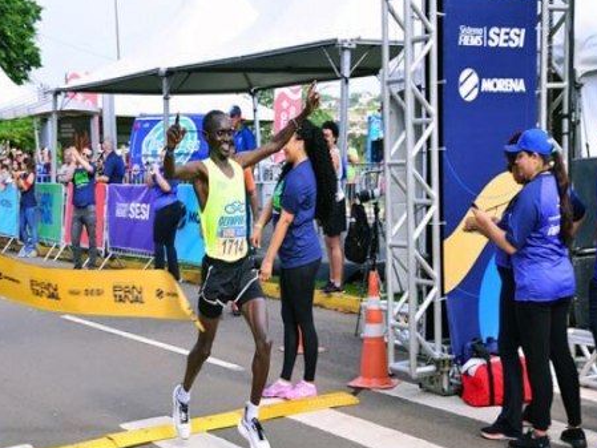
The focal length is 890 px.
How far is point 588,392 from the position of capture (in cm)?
726

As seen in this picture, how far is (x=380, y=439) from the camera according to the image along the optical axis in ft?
19.5

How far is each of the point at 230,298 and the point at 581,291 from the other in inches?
132

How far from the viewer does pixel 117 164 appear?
16.0m

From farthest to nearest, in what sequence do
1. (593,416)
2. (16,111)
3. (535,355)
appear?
(16,111) → (593,416) → (535,355)

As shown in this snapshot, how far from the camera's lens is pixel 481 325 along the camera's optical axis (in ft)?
24.1

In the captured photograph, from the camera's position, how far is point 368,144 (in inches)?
1052

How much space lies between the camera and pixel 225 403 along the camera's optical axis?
684 centimetres

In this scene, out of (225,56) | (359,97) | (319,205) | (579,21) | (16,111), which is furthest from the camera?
(359,97)

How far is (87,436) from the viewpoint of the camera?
6052 mm

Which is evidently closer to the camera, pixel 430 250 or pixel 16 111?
pixel 430 250

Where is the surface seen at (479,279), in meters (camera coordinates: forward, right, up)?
(7.34, 1.48, -0.46)

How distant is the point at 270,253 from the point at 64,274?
148 centimetres

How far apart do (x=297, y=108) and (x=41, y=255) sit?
31.4ft

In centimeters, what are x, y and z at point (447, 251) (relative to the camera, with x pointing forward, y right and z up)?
(713, 118, -22)

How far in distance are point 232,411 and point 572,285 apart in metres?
2.62

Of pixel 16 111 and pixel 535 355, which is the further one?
pixel 16 111

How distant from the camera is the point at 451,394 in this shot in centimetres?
705

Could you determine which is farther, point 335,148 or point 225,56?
point 225,56

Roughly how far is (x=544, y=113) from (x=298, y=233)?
2.42 metres

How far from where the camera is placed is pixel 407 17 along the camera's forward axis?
22.0ft

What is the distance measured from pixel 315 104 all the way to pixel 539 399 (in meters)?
2.44

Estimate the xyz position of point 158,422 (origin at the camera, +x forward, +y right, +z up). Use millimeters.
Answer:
(6364, -1009, -1432)
